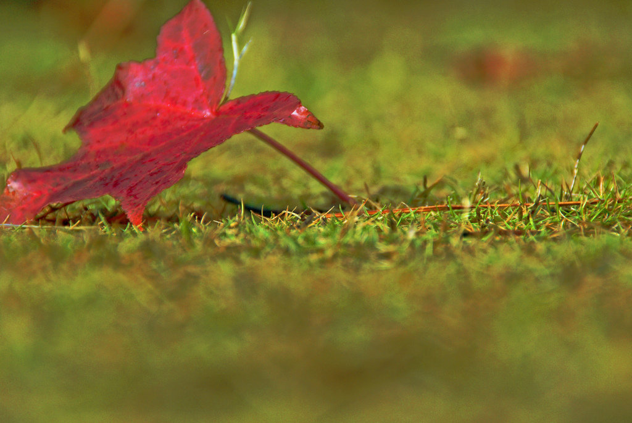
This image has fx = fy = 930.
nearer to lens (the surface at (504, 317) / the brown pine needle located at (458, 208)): The surface at (504, 317)
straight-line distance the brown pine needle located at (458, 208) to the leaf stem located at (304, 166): 0.06 metres
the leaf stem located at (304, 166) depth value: 0.35 metres
